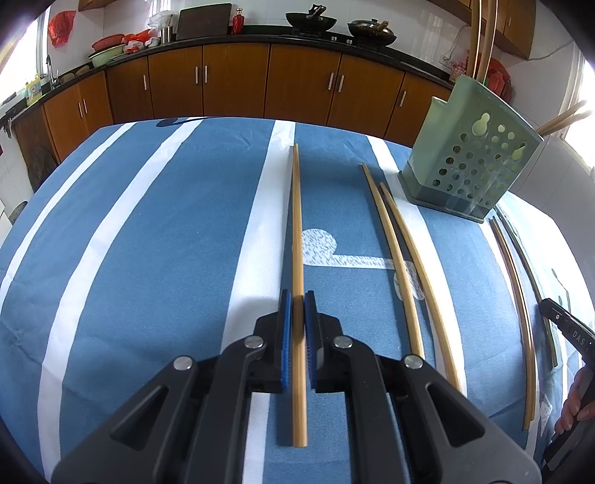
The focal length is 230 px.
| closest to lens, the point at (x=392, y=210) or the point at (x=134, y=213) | point at (x=134, y=213) |
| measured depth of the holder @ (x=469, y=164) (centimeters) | 16.9 |
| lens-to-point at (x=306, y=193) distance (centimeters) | 19.9 |
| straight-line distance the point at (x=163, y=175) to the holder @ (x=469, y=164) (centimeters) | 30.3 |
